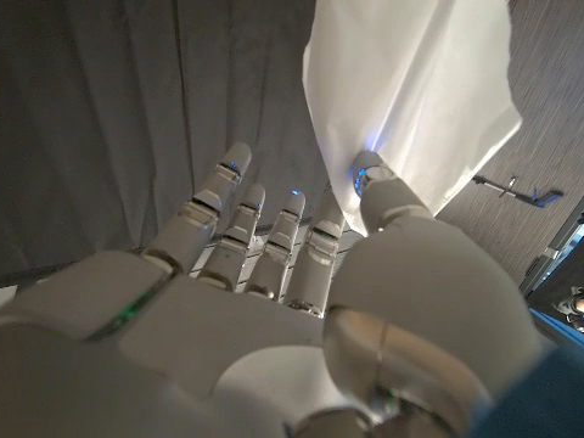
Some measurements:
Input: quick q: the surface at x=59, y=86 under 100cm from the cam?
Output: Yes.
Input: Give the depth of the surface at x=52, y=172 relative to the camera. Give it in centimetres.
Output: That's 56.3cm.
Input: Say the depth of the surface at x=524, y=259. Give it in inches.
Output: 69.7in, roughly.
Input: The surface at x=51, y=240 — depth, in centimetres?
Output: I'd say 61.8cm.
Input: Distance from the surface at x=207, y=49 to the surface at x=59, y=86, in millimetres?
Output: That's roughly 279mm.
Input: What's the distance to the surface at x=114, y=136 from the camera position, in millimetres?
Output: It's about 586mm away.
